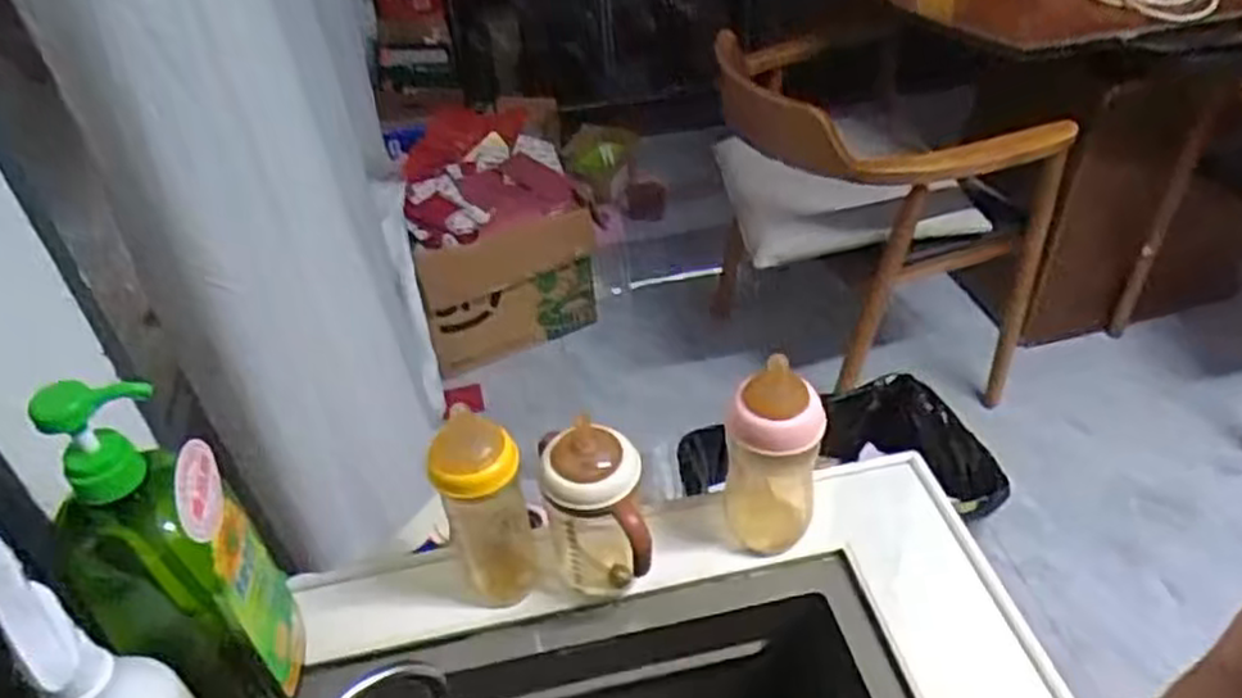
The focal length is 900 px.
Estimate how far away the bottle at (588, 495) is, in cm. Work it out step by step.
Endpoints: (583, 417), (606, 596)
True size: about 12.8 cm
Size in pixels = sqrt((606 - 583)^2 + (596 - 417)^2) = 180 px
Distance = focal length * true size / size in pixels = 900 * 12.8 / 180 = 64.0 cm
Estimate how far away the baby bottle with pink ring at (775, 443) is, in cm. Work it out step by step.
Endpoints: (785, 356), (753, 554)
True size: about 14.5 cm
Size in pixels = sqrt((785 - 753)^2 + (554 - 356)^2) = 201 px
Distance = focal length * true size / size in pixels = 900 * 14.5 / 201 = 64.9 cm
